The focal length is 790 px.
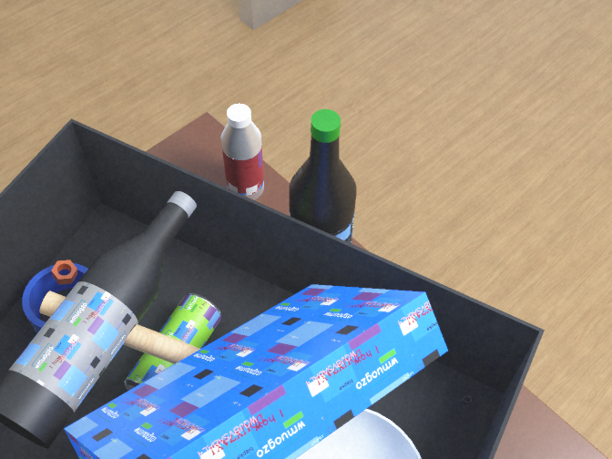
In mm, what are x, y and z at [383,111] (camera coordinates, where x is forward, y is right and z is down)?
(2233, 222, -337)

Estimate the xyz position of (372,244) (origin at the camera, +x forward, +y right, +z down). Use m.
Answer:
(1.982, 0.167, 0.038)

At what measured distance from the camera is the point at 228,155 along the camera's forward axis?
1024mm

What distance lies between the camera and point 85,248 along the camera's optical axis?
1052 mm

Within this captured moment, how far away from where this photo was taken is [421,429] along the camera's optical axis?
0.916m

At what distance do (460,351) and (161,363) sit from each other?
346 millimetres

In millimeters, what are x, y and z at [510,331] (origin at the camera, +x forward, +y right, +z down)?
(830, 218, 109)

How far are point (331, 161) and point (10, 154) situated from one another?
5.092 ft

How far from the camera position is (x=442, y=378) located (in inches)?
37.46

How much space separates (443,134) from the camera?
218.8 centimetres

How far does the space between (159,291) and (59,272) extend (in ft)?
0.407

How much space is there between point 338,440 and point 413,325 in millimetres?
277

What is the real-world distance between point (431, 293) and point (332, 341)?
0.226 meters

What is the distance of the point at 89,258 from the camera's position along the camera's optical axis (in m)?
1.044

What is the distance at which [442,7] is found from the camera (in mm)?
2481

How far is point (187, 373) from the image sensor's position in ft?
2.400

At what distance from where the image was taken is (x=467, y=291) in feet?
6.257
